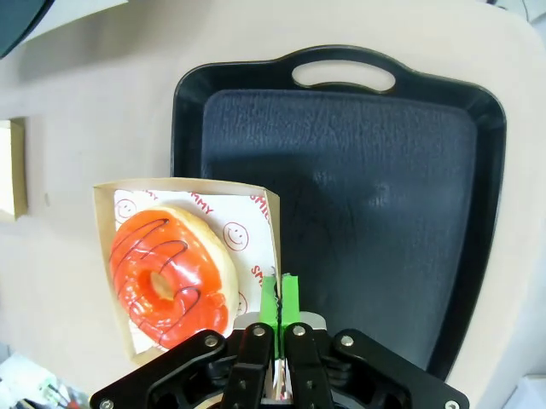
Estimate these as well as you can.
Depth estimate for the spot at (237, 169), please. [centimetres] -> Maybe 27.3 cm.
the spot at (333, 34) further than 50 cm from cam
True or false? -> false
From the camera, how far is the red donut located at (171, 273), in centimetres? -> 15.9 cm, roughly.
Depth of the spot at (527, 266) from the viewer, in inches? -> Its depth is about 9.4 in.
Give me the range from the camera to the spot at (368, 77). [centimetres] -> I'd estimate 23.3 cm.
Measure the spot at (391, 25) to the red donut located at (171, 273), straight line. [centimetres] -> I'd say 26.5 cm.
